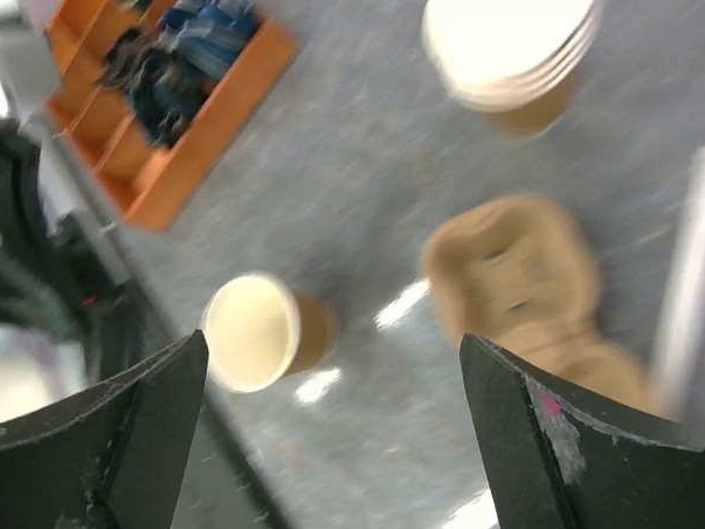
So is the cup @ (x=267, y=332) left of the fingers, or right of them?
Left, that's it.
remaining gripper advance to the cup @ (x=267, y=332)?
11.3 centimetres.
